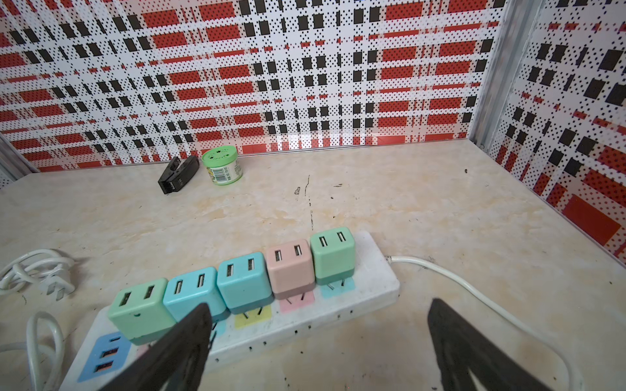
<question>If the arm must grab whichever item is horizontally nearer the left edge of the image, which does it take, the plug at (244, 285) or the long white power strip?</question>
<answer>The plug</answer>
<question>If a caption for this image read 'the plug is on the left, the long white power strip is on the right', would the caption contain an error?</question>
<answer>No</answer>
